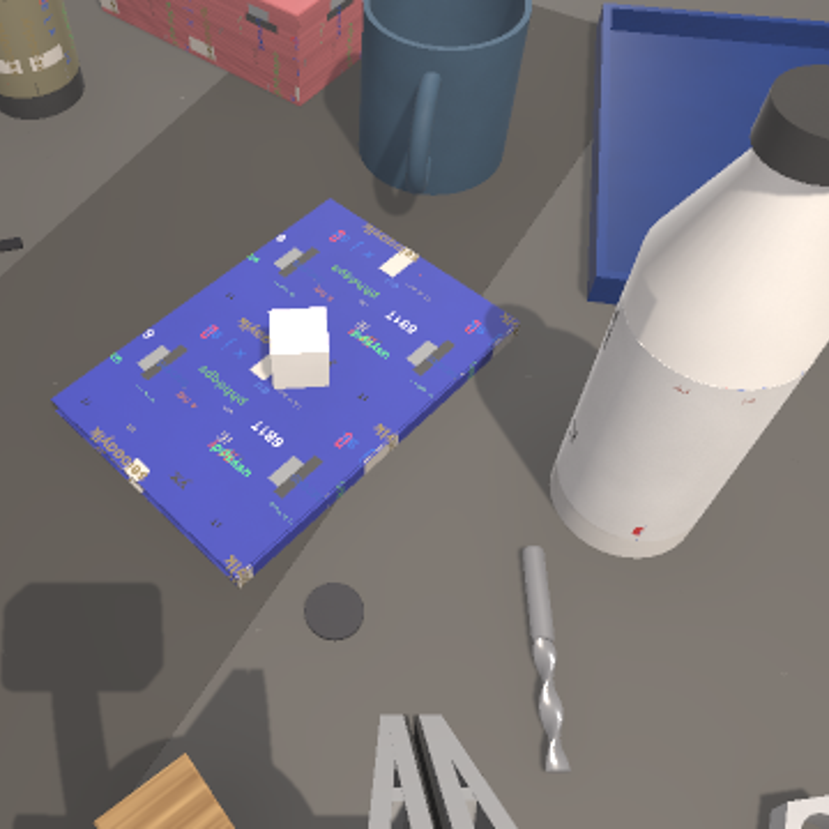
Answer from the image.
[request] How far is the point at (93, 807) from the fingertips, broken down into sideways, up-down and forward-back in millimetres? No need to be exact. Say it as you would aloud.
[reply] left: eighty-seven millimetres, down: one hundred sixteen millimetres, forward: one hundred thirty-five millimetres
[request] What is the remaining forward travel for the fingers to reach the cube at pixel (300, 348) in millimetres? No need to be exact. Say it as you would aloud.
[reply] two hundred thirty-nine millimetres
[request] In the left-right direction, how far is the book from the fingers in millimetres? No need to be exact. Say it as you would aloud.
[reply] left: twenty-eight millimetres
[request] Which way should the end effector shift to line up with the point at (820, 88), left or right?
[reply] right
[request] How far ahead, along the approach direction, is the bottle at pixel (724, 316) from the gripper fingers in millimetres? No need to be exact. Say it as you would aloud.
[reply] one hundred ten millimetres
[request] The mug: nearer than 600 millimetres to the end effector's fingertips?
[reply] yes
